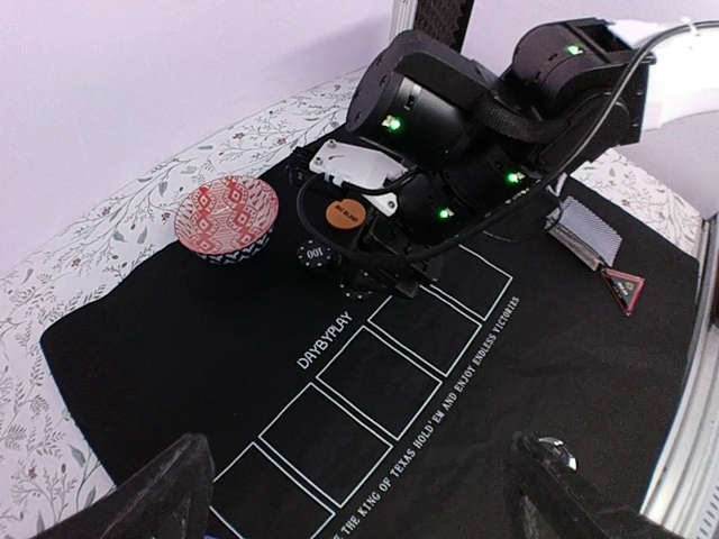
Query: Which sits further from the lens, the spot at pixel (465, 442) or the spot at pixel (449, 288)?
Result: the spot at pixel (449, 288)
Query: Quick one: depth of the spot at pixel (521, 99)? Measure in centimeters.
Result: 20.2 centimetres
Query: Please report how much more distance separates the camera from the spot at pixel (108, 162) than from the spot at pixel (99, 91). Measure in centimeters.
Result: 7.0 centimetres
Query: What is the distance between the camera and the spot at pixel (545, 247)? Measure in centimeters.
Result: 44.0 centimetres
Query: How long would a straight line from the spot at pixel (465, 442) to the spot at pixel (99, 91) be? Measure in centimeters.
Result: 58.1 centimetres
